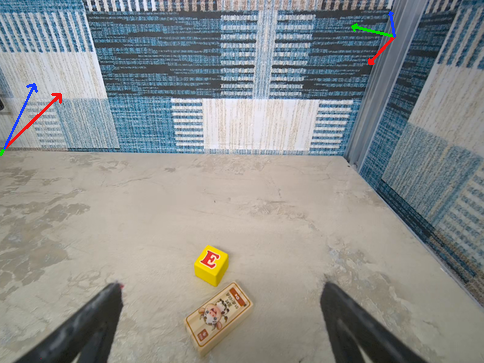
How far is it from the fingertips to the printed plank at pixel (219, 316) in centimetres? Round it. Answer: 11
